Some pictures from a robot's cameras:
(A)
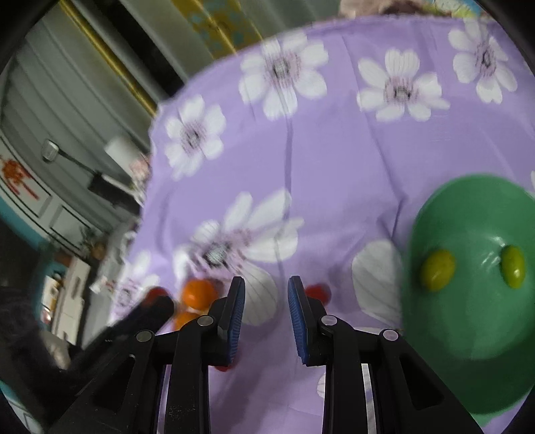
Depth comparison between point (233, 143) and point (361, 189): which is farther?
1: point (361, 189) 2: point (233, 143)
2
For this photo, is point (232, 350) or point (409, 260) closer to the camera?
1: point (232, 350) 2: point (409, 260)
1
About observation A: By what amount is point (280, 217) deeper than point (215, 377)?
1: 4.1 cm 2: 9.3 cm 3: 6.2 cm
2
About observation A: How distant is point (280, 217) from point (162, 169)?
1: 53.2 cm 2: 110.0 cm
1
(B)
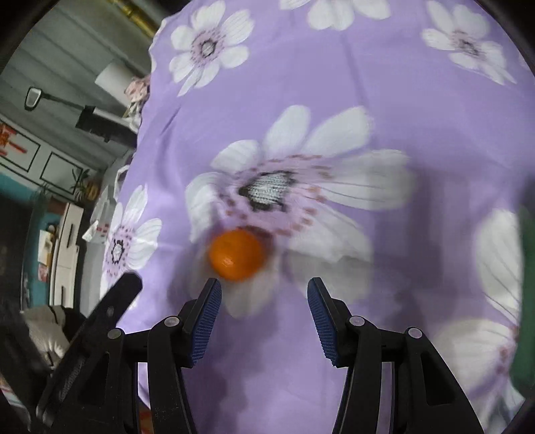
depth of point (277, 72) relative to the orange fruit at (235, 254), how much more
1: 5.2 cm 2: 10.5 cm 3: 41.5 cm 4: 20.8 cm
2
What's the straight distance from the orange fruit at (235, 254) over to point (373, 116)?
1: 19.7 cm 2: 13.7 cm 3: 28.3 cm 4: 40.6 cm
1
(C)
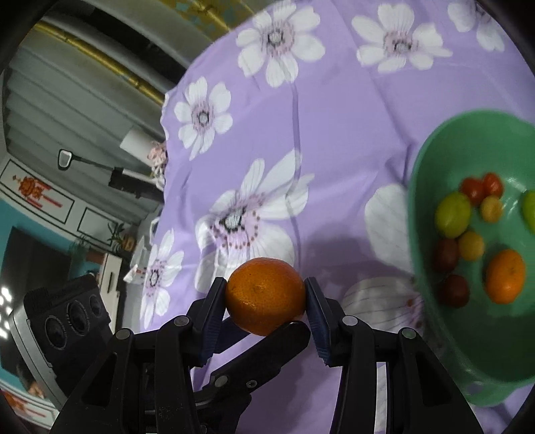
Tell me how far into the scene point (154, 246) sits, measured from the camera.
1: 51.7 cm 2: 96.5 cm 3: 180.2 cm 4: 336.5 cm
1
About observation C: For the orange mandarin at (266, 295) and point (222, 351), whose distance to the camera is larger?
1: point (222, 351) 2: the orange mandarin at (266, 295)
1
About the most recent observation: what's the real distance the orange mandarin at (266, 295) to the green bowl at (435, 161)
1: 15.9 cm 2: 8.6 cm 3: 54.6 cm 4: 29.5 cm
1
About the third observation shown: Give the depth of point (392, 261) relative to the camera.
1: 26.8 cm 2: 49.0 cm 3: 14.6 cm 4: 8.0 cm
3
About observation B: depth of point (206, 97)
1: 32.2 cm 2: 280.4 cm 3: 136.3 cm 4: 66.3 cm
1
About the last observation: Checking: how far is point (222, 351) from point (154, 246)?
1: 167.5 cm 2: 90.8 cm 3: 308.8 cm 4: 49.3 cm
4
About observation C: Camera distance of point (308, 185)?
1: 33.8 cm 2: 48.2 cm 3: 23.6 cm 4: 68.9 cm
3
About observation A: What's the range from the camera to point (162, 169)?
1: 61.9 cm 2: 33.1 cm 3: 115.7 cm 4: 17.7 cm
1
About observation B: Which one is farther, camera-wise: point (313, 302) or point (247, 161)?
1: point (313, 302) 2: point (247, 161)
2
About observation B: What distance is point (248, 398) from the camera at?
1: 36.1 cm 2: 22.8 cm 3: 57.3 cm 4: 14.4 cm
4
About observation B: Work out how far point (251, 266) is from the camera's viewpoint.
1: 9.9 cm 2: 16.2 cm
2
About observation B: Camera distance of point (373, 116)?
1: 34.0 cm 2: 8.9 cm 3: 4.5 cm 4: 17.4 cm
4
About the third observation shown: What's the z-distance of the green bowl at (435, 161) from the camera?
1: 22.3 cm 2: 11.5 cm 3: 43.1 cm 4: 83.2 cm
2
